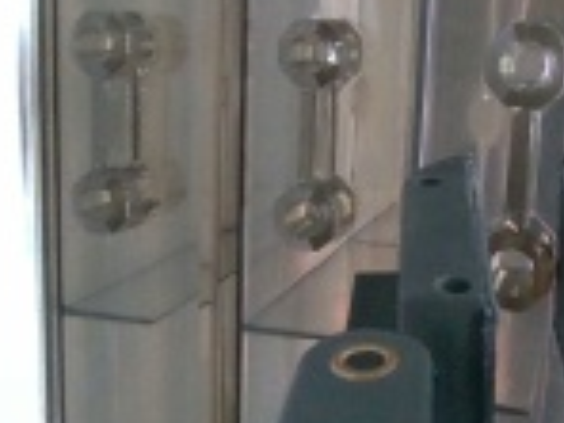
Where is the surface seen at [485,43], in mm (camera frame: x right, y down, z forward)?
(27, -22, 105)

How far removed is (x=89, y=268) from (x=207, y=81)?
0.133 ft

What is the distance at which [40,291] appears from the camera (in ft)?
0.524

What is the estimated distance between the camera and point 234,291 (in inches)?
5.76

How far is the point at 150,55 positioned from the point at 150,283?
0.130 feet

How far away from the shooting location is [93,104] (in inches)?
5.60

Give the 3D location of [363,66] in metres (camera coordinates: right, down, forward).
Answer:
(0.011, -0.020, 0.112)

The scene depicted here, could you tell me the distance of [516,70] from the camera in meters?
0.104

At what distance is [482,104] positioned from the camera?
0.355ft

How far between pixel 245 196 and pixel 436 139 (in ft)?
0.132

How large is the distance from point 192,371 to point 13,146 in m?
0.048

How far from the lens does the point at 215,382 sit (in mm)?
143

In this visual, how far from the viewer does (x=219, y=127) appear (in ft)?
0.461

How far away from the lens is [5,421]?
15.6cm

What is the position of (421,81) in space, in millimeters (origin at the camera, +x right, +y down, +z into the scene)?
(19, -18, 110)

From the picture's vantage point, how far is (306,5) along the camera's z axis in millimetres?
129

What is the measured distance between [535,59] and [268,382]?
0.223 ft
